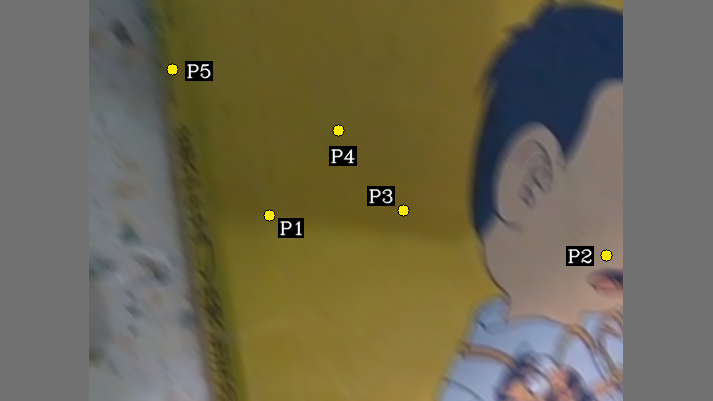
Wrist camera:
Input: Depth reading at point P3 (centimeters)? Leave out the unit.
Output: 11.4
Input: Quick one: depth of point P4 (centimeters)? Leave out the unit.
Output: 10.9
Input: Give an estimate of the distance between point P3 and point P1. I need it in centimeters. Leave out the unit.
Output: 2.0
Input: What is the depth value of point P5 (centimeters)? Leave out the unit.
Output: 10.5
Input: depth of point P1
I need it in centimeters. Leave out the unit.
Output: 10.7
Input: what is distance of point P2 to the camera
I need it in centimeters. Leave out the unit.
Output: 12.6
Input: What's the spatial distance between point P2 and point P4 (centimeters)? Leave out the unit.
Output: 5.2
